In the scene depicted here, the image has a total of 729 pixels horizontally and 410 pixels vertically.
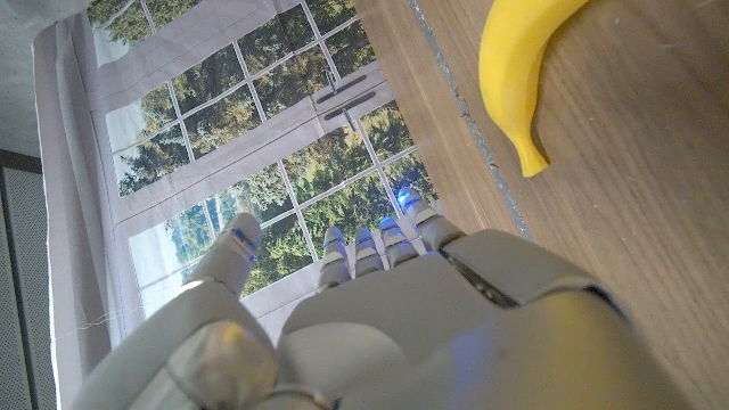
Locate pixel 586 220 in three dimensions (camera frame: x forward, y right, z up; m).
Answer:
(0.172, 0.153, -0.006)

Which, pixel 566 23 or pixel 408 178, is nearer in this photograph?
pixel 566 23

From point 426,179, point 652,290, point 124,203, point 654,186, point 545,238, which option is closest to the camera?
point 654,186

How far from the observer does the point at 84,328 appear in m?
0.547

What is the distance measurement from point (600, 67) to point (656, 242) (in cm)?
8.8

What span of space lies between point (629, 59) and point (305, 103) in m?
0.559

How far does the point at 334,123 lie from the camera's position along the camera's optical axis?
0.572m

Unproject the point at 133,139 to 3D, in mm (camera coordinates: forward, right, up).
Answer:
(642, -567, 165)

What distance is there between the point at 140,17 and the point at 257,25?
363mm

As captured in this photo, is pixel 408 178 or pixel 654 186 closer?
pixel 654 186

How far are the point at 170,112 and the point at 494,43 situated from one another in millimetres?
756

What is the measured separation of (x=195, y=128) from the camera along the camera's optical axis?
0.624 metres

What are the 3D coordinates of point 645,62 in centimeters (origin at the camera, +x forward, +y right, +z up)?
(10.9, 12.2, 5.8)

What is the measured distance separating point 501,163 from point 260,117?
1.767 feet

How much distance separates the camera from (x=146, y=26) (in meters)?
0.699

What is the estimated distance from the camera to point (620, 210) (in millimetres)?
146

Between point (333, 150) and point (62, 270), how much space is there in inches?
25.56

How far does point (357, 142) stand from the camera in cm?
56.0

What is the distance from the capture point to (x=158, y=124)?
25.23 inches

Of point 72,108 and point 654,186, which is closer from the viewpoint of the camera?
point 654,186

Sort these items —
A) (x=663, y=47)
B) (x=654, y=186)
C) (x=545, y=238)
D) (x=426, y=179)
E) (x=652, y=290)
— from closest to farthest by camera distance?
(x=663, y=47) < (x=654, y=186) < (x=652, y=290) < (x=545, y=238) < (x=426, y=179)

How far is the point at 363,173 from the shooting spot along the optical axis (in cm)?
54.8

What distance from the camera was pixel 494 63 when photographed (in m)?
0.150
